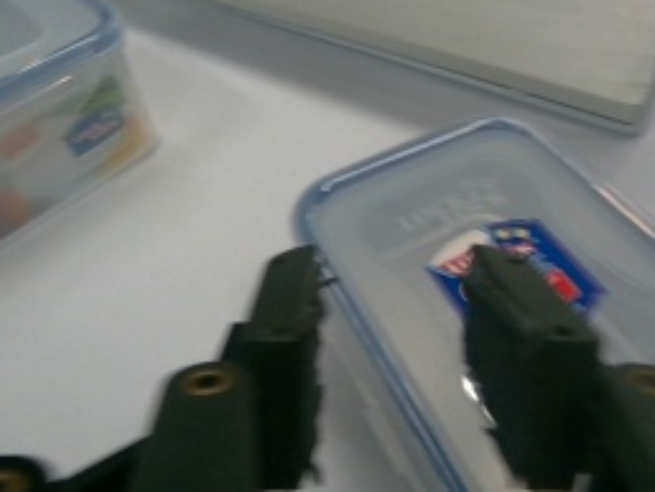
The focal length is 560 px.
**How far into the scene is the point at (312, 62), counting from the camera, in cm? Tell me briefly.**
Relative to the camera, the point at (312, 62) sits at a depth of 31.8 centimeters.

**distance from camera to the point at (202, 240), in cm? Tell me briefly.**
The depth of the point at (202, 240) is 24.4 centimeters.

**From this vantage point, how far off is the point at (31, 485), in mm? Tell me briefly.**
The point at (31, 485) appears at a camera distance of 58 millimeters.

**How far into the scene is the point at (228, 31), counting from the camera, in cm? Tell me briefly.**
The z-distance from the camera to the point at (228, 31) is 35.1 centimeters.

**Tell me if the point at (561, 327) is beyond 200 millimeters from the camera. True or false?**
false

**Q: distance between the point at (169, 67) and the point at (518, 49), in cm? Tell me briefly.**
Between the point at (169, 67) and the point at (518, 49), the distance is 19.9 centimeters.

